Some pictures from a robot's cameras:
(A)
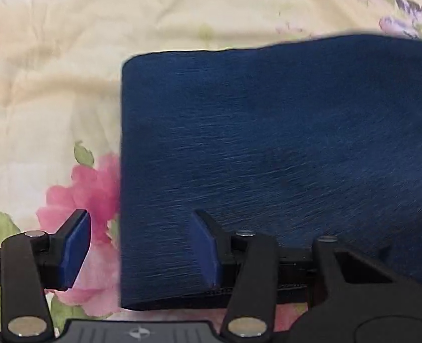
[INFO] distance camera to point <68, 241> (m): 0.101
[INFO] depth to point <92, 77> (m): 0.315
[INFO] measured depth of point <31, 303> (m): 0.066
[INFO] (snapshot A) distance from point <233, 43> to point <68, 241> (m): 0.317
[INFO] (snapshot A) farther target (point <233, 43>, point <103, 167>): point <233, 43>
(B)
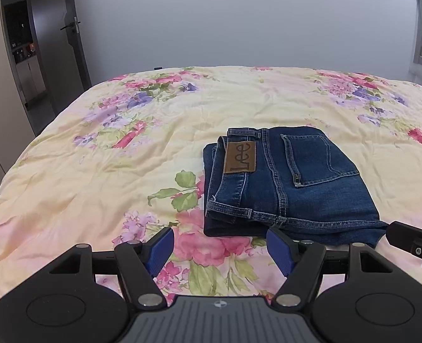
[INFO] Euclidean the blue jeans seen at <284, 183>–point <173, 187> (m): 0.192
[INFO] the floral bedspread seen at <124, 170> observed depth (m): 0.442
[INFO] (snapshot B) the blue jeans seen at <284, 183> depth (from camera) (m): 0.339
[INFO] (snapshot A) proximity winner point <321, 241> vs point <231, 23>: point <321, 241>
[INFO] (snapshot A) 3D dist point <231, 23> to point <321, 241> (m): 0.338
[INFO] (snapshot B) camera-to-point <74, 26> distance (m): 1.555
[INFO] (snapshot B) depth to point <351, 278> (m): 0.062
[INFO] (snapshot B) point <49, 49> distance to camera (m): 1.778
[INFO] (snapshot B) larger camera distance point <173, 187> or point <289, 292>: point <173, 187>
